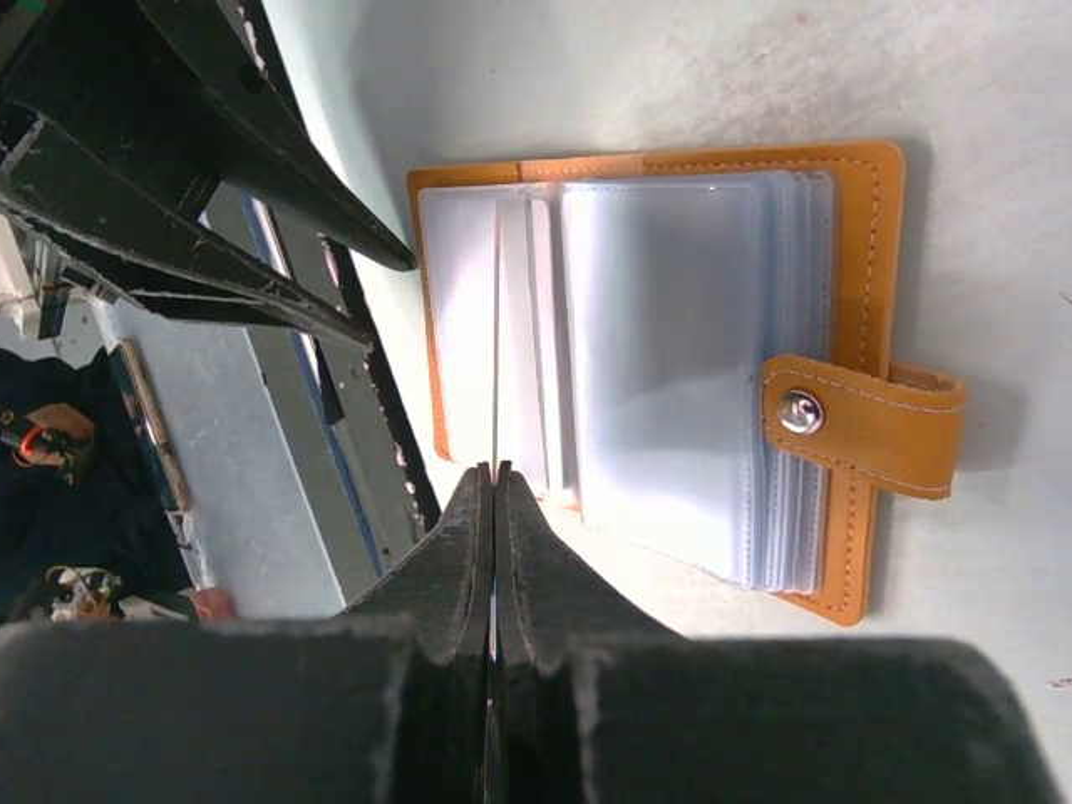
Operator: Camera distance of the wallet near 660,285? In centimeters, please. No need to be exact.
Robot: 16 centimeters
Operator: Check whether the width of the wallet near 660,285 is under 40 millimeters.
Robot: No
